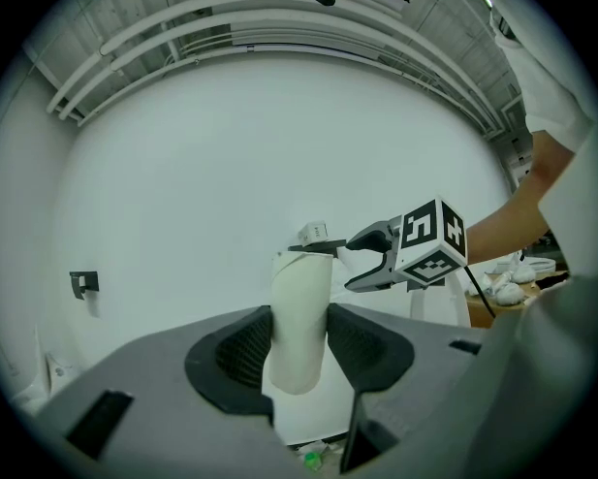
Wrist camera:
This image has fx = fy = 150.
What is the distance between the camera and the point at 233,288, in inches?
17.7 inches
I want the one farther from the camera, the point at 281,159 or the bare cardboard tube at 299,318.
the point at 281,159
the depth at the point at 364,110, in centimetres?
63.3 centimetres
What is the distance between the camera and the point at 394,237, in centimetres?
20.3 centimetres
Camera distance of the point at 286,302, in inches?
3.5 inches
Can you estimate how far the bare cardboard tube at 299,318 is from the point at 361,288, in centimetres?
19.0 centimetres
